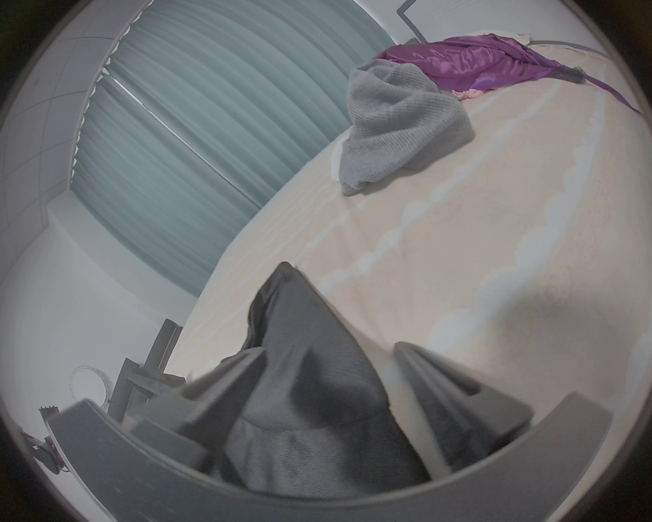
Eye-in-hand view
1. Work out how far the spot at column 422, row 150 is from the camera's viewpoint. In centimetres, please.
Depth: 13 centimetres.
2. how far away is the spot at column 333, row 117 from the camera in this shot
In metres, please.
1.06 metres, roughly.
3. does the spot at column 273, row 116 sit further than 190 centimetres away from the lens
no
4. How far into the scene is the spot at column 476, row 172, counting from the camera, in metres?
Approximately 0.10 metres.
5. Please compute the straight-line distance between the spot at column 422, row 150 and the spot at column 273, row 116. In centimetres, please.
That's roughly 138 centimetres.
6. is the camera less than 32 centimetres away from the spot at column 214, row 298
no
